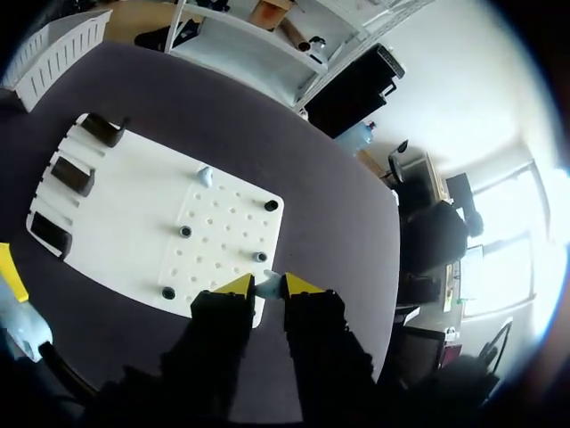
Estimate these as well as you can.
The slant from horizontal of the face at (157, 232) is 0 deg.
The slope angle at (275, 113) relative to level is 0 deg.
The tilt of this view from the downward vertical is 37 deg.
